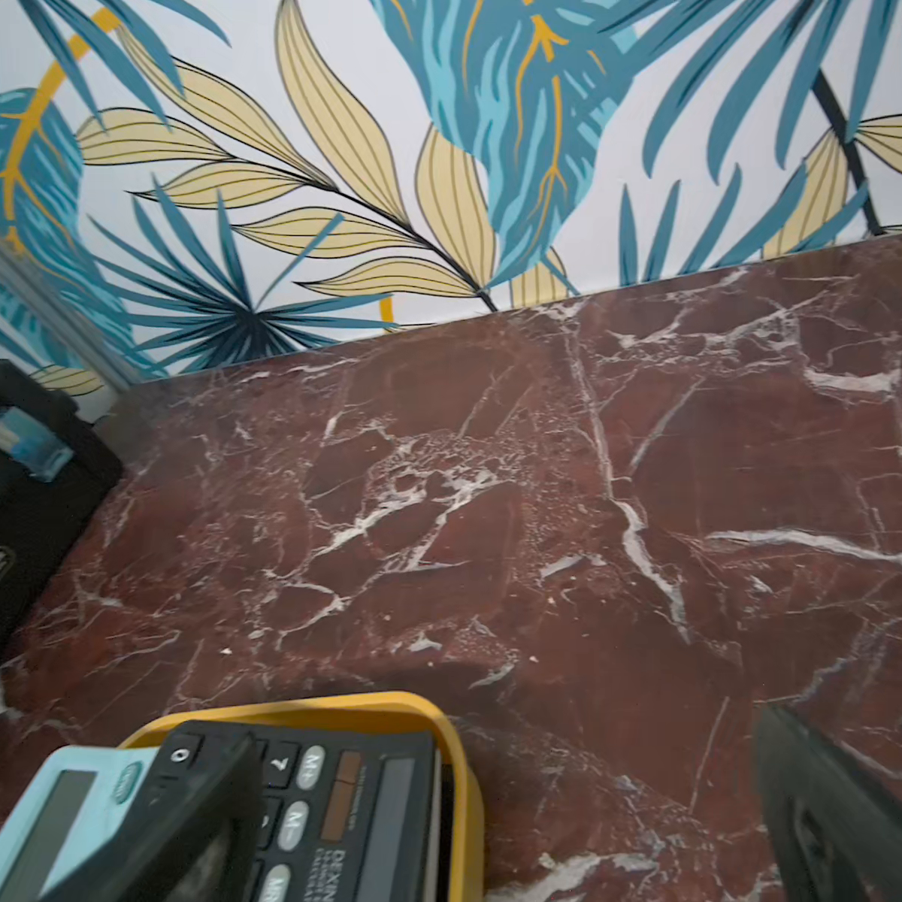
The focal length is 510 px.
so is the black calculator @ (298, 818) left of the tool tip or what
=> Yes.
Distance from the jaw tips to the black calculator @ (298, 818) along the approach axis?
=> About 0.069 m, forward only.
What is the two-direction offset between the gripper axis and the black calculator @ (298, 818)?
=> Shift 0.095 m to the left and 0.152 m down.
